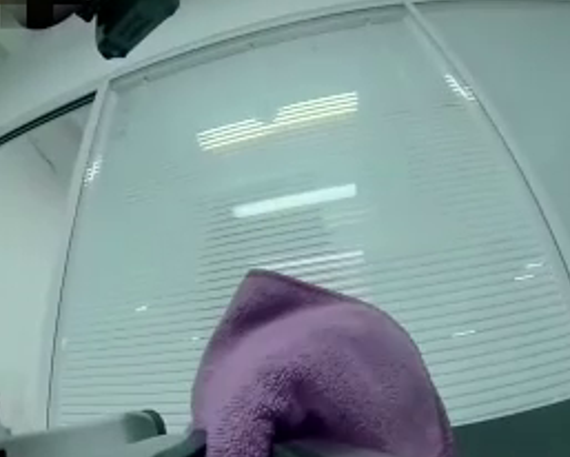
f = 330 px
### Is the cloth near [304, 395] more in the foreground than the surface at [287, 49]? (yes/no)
yes

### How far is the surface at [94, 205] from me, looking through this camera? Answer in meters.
Estimated at 0.963 m.

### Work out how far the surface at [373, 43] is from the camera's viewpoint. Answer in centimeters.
117.6 cm from the camera.

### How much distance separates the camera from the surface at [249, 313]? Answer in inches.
It's 4.9 in away.

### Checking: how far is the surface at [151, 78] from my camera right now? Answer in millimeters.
Roughly 1295 mm.

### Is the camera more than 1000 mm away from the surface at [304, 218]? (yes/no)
no

